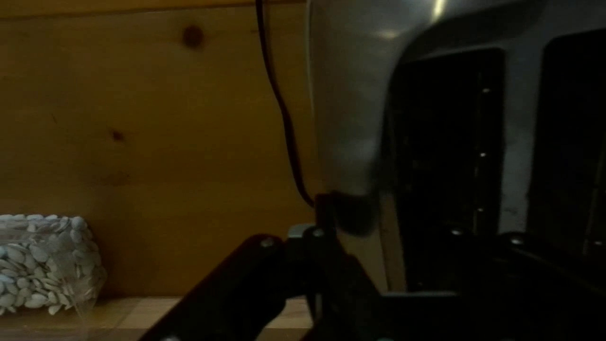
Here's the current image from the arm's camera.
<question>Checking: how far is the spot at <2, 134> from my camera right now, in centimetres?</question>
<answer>32.1 cm.</answer>
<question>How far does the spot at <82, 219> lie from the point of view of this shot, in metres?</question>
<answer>The camera is 0.359 m from the spot at <82, 219>.</answer>
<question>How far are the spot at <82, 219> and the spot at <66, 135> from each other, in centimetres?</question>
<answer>roughly 9.3 cm</answer>
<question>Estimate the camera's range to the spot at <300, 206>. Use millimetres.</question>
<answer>Roughly 340 mm.</answer>
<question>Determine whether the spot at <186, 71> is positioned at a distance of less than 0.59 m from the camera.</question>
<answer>Yes.</answer>
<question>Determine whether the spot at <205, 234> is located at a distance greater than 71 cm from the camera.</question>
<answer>No.</answer>
